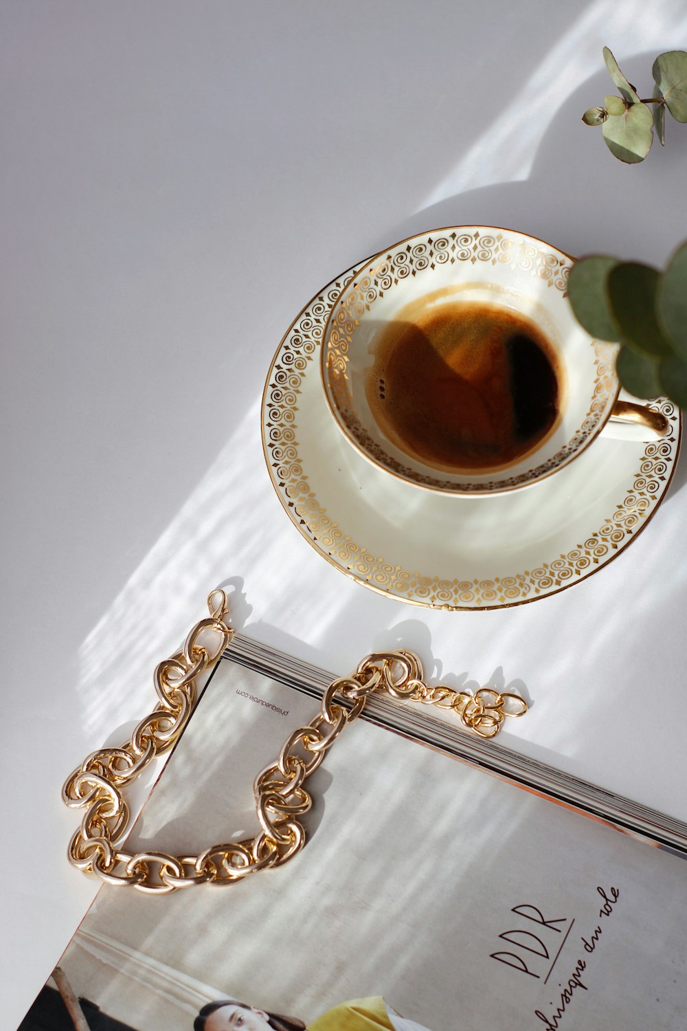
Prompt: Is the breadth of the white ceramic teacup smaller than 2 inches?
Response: nope

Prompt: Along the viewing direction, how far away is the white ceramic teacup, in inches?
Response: ~15.6 inches

